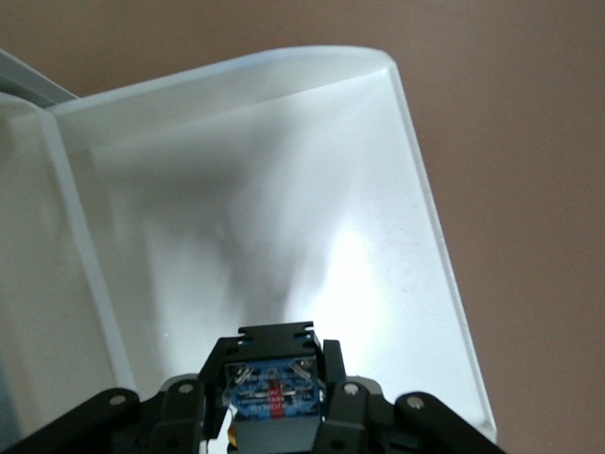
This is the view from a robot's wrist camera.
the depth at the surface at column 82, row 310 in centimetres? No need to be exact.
23 centimeters.

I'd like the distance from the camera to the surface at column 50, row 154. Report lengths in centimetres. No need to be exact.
22 centimeters.

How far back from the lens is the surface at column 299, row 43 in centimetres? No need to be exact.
36 centimeters.

